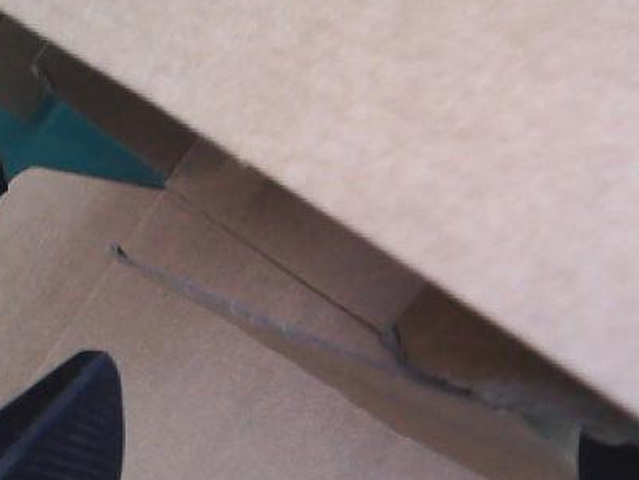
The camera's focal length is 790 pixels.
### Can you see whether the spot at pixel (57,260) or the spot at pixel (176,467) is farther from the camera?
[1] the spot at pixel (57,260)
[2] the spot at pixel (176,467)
[1] the spot at pixel (57,260)

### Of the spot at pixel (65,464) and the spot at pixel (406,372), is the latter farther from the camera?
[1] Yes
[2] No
[1] Yes

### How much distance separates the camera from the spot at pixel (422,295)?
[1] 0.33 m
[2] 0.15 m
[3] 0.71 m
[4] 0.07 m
[1] 0.33 m

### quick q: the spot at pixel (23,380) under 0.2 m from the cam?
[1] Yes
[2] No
[2] No

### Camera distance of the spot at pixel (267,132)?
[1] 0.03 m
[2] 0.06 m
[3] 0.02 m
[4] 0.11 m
[4] 0.11 m

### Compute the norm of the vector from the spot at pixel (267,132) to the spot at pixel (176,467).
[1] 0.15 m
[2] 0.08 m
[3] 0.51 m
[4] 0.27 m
[4] 0.27 m

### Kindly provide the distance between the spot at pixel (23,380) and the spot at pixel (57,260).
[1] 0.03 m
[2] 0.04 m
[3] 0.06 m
[3] 0.06 m

